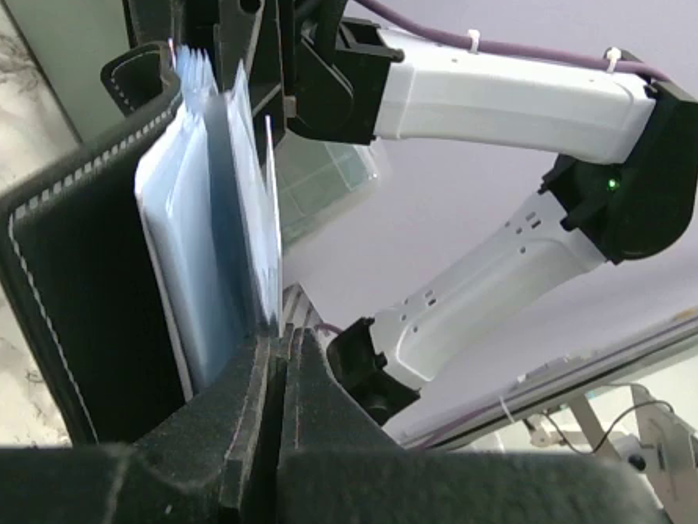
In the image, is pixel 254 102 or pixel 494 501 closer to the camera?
pixel 494 501

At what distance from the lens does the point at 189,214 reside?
0.120 metres

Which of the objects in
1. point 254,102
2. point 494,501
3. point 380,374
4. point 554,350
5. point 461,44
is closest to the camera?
point 494,501

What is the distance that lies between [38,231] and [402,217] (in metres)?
0.757

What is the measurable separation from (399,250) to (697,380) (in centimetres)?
212.2

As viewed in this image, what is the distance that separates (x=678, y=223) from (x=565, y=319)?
17.45 inches

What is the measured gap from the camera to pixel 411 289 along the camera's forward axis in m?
0.879

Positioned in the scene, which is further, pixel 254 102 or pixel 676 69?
pixel 676 69

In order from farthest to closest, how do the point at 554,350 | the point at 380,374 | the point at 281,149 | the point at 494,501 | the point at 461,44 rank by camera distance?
1. the point at 554,350
2. the point at 380,374
3. the point at 281,149
4. the point at 461,44
5. the point at 494,501

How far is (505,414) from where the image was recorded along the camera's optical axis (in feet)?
2.905

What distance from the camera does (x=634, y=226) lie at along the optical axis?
438 mm

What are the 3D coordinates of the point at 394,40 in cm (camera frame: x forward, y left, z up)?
(37.8, -2.7, 13.6)

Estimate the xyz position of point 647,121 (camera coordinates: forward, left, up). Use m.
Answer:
(0.410, -0.193, 0.091)

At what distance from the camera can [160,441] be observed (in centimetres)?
7.8

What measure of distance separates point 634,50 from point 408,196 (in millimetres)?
316

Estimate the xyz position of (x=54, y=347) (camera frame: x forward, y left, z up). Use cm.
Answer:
(9.7, 4.8, -1.4)

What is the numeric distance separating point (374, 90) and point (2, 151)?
10.50 inches

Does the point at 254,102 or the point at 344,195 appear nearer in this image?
the point at 254,102

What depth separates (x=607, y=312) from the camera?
0.860m

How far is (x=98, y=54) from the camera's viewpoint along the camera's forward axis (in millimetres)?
495

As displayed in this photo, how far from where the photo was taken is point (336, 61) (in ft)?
1.148

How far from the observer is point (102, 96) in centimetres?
50.2

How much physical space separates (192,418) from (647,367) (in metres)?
0.913
